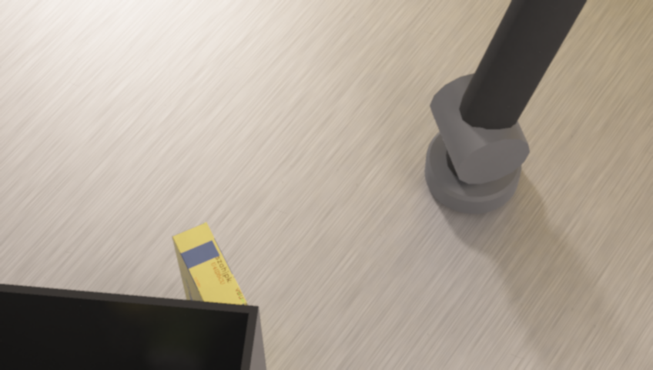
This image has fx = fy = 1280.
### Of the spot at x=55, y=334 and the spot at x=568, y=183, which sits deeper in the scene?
spot at x=568, y=183

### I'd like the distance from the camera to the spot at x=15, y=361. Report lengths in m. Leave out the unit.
1.33

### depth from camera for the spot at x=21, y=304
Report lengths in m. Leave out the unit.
1.20

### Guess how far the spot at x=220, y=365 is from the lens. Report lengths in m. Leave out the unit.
1.28

